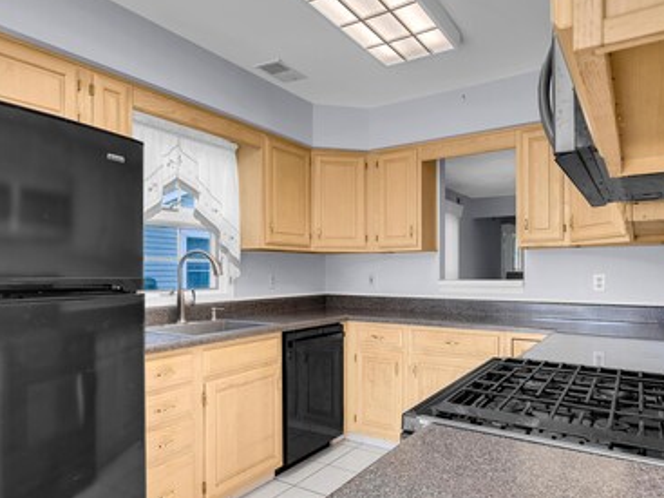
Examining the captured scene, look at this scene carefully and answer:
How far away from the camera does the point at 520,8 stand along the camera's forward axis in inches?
94.9

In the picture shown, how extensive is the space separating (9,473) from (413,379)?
2.39 m

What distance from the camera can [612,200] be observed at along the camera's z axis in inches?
47.7

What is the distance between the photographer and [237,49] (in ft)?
9.44

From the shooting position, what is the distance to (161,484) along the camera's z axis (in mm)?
2128

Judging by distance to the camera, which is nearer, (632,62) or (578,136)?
(632,62)

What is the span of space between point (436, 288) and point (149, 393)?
7.76 ft

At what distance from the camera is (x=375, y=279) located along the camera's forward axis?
13.3ft

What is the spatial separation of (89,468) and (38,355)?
0.43 metres

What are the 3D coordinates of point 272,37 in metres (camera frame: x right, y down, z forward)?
(-0.33, -1.19, 2.74)

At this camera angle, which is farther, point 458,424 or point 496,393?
point 496,393

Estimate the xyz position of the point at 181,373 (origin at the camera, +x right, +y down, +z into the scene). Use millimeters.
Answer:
(-729, 614, 2270)

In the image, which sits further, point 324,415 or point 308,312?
point 308,312

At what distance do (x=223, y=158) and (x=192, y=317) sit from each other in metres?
1.12

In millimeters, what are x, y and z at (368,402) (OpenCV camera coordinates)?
(266, 1126, 3351)

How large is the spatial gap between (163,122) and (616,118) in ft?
8.93

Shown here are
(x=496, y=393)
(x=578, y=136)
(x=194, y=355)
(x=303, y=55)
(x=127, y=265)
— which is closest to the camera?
(x=578, y=136)

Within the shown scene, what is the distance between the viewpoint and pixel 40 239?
56.4 inches

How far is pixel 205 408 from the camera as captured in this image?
2408 mm

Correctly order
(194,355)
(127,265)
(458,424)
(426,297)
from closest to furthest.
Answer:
(458,424)
(127,265)
(194,355)
(426,297)

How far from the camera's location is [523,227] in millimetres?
3073

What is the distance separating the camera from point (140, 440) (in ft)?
5.64

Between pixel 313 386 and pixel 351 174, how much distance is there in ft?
5.56
